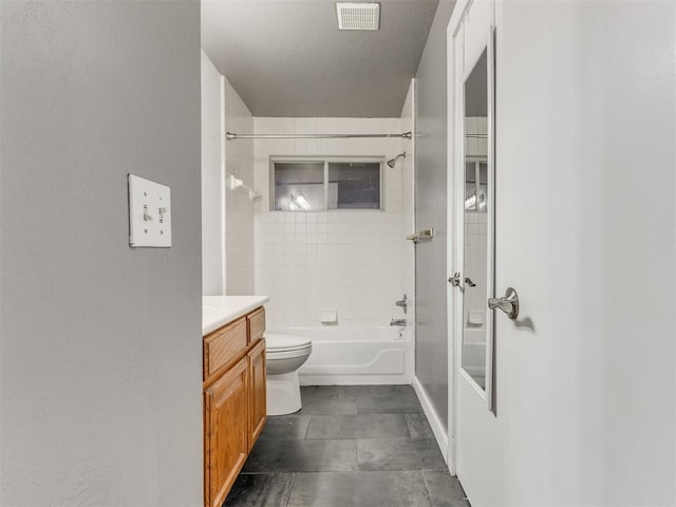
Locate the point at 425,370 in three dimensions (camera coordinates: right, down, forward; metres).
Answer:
(0.57, 0.76, 2.65)

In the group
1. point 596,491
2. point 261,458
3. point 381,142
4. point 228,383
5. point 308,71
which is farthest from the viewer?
point 381,142

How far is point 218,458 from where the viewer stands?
4.58 feet

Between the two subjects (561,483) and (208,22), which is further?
(208,22)

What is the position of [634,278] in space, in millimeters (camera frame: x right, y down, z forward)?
(400, 34, 551)

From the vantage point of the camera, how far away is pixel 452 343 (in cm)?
184

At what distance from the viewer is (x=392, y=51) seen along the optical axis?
2.53 m

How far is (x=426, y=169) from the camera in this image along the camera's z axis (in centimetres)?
256

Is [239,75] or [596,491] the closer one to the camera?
[596,491]

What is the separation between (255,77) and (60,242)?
2.77m

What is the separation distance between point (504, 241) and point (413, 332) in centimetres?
215

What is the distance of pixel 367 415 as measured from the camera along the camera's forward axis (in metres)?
2.56

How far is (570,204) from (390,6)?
1801 millimetres

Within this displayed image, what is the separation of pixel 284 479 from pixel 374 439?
572mm

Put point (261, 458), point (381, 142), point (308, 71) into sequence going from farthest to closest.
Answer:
point (381, 142) > point (308, 71) > point (261, 458)

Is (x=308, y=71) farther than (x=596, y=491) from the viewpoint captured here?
Yes

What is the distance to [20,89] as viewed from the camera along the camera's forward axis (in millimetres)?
417

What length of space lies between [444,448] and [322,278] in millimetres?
2047

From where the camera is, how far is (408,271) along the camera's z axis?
3336mm

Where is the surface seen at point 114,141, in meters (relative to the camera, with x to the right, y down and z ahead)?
(-0.32, -0.16, 0.59)

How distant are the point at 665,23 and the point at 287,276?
3.42 m

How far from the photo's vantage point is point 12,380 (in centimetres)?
41

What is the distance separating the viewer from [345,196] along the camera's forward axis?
386 cm
